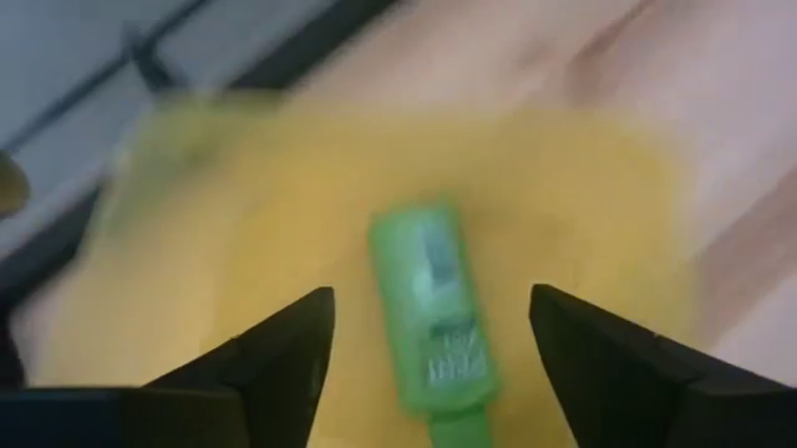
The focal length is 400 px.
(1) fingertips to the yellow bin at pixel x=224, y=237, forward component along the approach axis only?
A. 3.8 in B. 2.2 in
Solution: A
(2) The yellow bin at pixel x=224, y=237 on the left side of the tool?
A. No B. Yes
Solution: B
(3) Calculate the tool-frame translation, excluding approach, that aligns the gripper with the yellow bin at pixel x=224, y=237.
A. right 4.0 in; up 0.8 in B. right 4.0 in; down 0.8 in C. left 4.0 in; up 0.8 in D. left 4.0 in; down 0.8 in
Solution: D
